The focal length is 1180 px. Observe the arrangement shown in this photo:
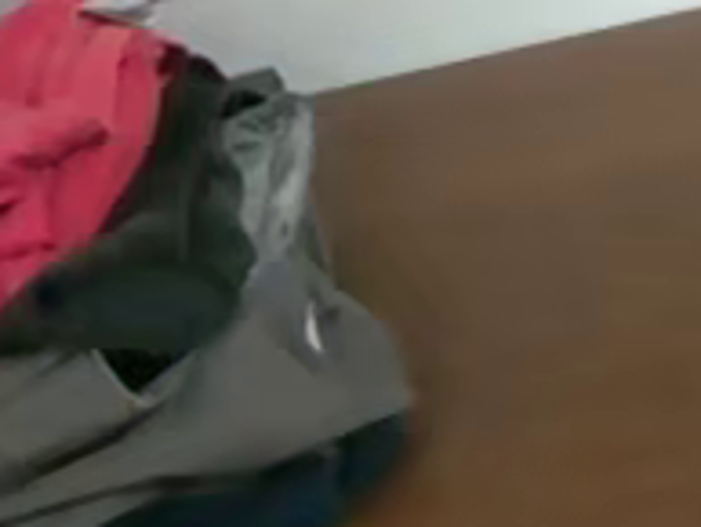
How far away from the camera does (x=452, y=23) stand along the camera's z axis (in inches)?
24.17

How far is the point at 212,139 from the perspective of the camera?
1.455ft

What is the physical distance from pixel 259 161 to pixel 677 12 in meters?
0.263

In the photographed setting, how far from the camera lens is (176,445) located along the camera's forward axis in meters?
0.343

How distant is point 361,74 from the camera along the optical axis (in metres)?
0.632

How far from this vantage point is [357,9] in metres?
0.612

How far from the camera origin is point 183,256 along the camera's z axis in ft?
1.159

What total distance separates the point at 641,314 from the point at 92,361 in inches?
6.97

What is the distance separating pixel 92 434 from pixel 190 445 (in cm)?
2.6

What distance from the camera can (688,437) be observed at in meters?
0.341

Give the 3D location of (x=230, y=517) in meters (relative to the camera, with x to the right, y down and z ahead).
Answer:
(-0.030, 0.069, 0.346)

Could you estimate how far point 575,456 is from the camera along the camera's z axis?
351mm

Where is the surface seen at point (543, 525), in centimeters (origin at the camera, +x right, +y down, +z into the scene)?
(5.4, 7.3, 33.2)

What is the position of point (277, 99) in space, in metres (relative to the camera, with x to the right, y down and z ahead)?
(-0.027, -0.066, 0.490)

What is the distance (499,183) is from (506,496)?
0.185 meters

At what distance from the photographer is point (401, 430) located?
36.7 centimetres

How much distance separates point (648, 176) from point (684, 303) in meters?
0.090

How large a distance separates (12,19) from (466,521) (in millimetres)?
267
